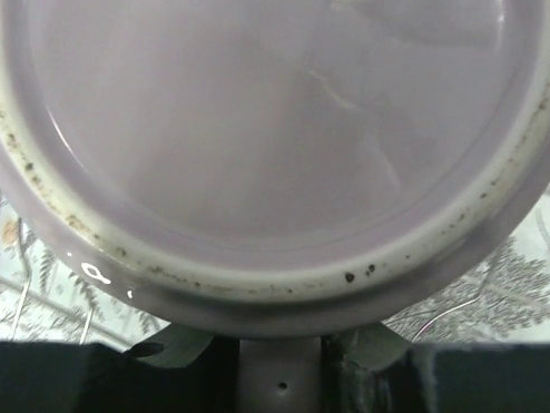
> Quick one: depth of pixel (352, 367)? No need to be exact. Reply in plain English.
Measured from the camera, pixel (352, 367) is 6 cm away.
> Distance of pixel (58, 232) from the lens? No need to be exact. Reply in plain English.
Pixel (58, 232) appears at a camera distance of 7 cm.
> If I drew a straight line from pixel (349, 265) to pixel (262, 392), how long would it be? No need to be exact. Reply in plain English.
Taking depth into account, pixel (349, 265) and pixel (262, 392) are 4 cm apart.
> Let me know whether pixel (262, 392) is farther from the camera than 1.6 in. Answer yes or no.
Yes
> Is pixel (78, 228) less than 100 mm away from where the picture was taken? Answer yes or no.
Yes
